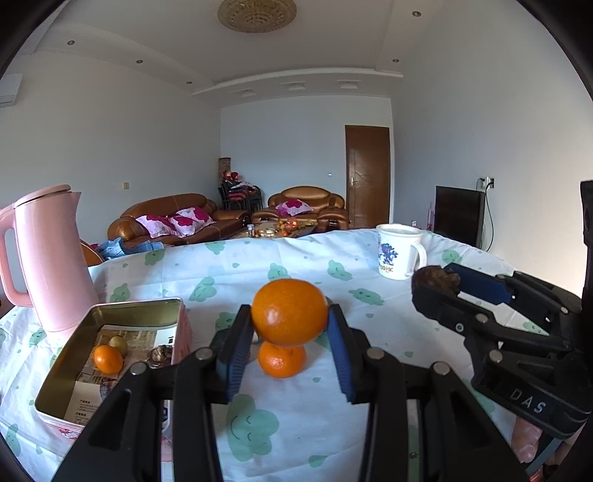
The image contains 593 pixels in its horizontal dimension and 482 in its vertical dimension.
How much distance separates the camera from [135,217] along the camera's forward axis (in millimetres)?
2195

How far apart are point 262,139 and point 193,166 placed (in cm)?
150.5

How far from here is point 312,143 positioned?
4.02 metres

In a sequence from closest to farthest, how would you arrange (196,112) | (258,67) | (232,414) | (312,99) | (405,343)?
(232,414)
(405,343)
(258,67)
(196,112)
(312,99)

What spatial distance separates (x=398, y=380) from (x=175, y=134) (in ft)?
13.25

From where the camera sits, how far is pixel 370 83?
298.8 centimetres

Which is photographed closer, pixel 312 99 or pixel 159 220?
pixel 159 220

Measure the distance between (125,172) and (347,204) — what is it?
12.532 feet

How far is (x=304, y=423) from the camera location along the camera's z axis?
151 millimetres

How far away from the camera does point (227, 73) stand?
108.80 inches

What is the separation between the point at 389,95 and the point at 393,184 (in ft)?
6.13

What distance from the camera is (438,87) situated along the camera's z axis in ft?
5.41

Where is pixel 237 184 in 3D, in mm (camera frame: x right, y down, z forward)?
(-1005, -1325, 4132)

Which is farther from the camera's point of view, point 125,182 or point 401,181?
point 401,181

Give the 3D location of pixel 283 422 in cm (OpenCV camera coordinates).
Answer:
(-0.5, 14.2, 15.2)

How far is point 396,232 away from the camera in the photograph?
42.4 centimetres

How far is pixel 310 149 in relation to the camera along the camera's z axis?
405.9cm
